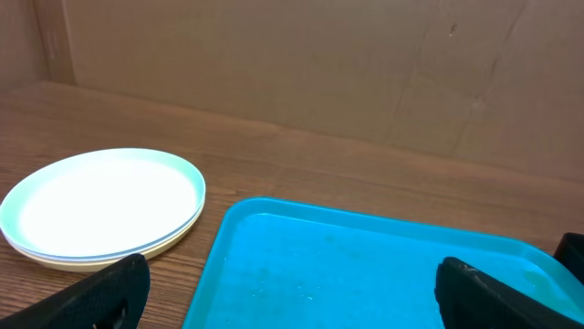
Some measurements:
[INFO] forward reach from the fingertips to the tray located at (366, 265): 17.0 cm
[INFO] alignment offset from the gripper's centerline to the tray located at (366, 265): 7.9 cm to the right and 16.7 cm down
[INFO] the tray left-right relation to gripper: right
